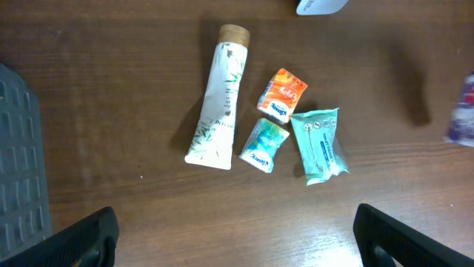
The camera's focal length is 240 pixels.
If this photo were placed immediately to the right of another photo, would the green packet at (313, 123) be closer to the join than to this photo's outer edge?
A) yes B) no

B

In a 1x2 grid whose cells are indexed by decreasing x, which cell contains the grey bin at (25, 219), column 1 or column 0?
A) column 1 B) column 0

A

